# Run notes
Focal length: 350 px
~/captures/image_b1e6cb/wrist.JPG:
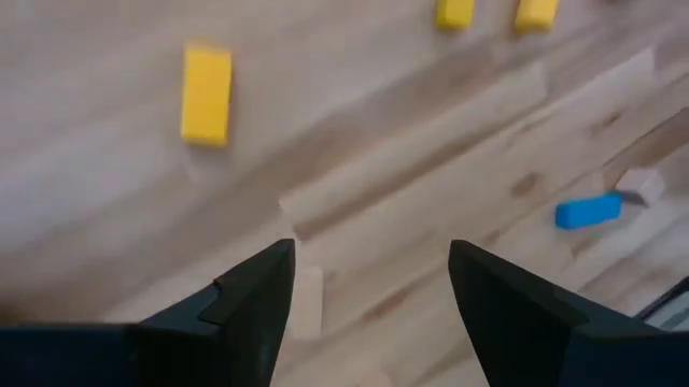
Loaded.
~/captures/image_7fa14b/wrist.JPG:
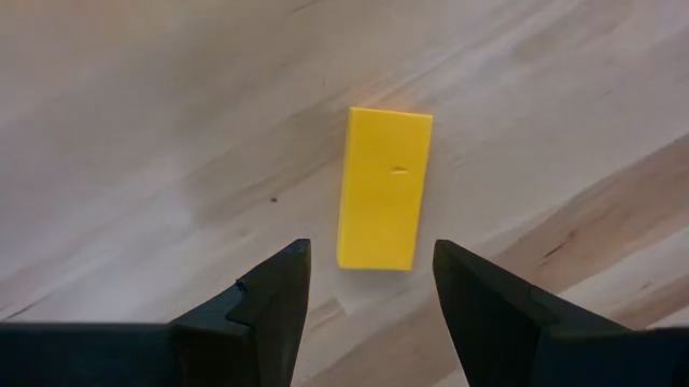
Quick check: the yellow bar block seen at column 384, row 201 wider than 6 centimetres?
No

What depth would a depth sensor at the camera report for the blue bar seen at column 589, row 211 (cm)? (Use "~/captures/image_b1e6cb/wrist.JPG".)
Around 36.9 centimetres

